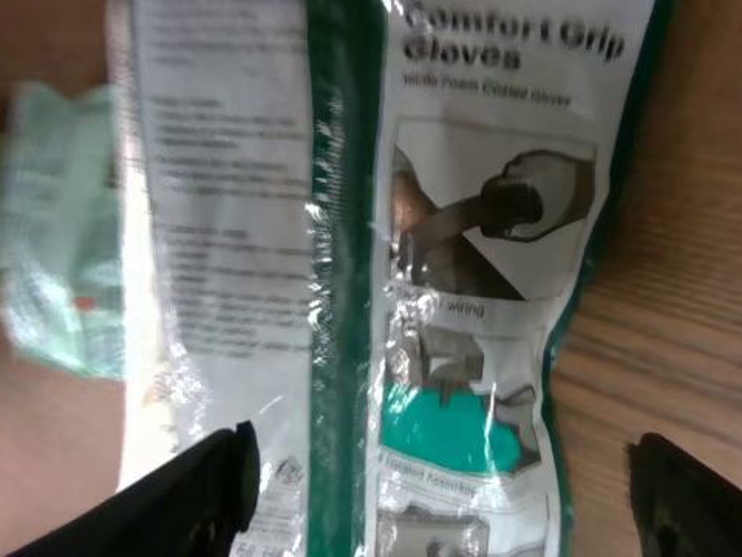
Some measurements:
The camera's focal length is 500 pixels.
Query: In the frame, are the gripper jaws left or right of the package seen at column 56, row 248? Answer in JSON.
Result: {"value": "right"}
Query: Quick one: is the package closer to the lens than the teal packet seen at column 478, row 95, or farther? Answer in JSON.
Result: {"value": "farther"}
Query: In the photo, do the fingertips sit to the right or to the left of the teal packet? Answer in JSON.
Result: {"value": "left"}
